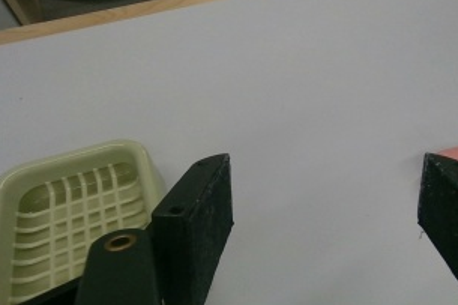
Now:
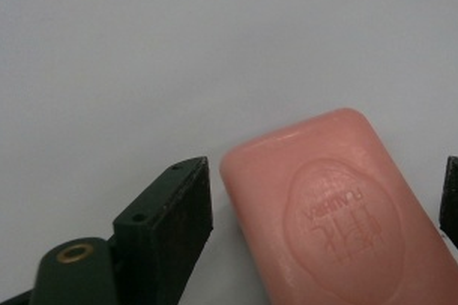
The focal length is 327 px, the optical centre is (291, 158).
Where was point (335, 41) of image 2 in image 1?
out of view
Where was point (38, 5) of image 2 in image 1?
[294, 77]
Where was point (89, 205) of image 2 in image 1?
[348, 177]
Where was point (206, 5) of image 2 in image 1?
[386, 87]
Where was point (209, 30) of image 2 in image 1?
[391, 100]
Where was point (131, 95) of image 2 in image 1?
[356, 128]
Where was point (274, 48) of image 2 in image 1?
[428, 114]
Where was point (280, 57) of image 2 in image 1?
[433, 118]
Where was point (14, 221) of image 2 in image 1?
[311, 179]
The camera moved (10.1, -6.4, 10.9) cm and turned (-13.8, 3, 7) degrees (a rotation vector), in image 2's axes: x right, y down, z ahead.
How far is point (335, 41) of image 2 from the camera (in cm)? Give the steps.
Match in image 1: out of view, so can't triangulate
Estimated depth ≈ 15.7 cm
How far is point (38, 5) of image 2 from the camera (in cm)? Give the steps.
Match in image 1: (294, 77)
Lens distortion: small
With the camera's turn undone = (294, 77) rotated by (13.8, -3, -7) degrees = (260, -12)
Disparity in x = 260 - 38 = 222 px
Pixels from centre = 260 - 291 = -31 px
Depth = (focal length · move right - pixels from centre · move ahead) / disparity = (327 · 10.1 - (-31) · 10.9) / 222 = (3302.7 - (-337.9)) / 222 = 3640.6 / 222 = 16.4 cm
